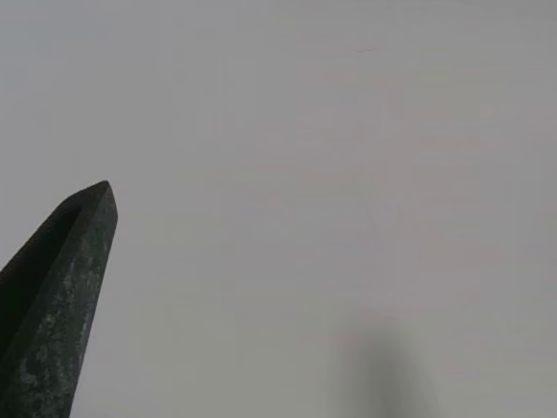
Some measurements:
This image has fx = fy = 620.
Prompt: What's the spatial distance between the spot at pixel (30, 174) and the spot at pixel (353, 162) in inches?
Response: 5.3 inches

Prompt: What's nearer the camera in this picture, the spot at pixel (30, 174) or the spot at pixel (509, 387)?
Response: the spot at pixel (509, 387)

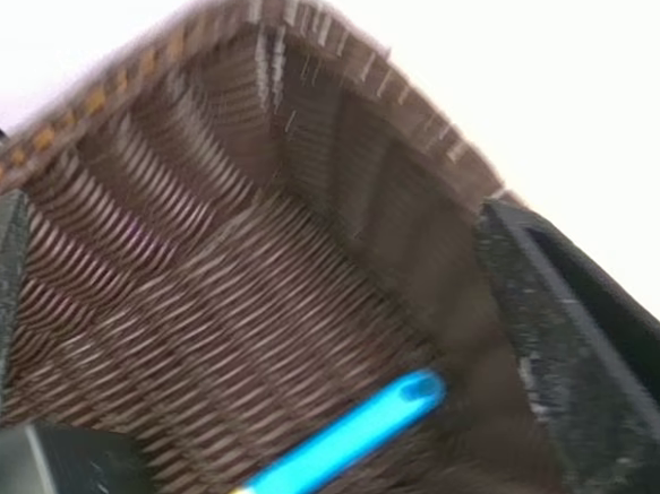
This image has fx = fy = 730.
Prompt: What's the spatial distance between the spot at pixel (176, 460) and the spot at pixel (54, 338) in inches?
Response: 2.9 inches

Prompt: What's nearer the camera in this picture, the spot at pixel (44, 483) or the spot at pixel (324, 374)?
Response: the spot at pixel (44, 483)

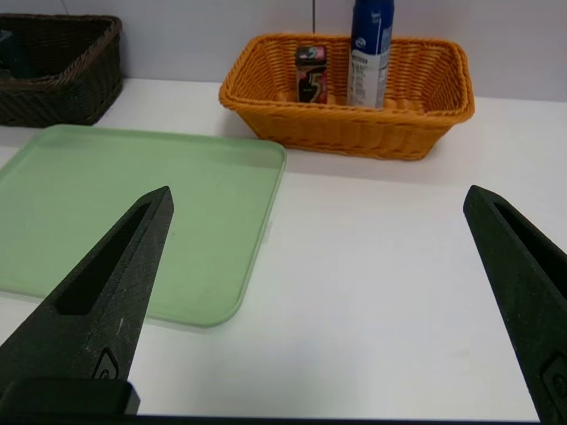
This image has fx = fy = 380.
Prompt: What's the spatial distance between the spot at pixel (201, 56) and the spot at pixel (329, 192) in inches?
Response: 13.5 inches

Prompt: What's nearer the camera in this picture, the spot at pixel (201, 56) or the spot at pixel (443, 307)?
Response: the spot at pixel (443, 307)

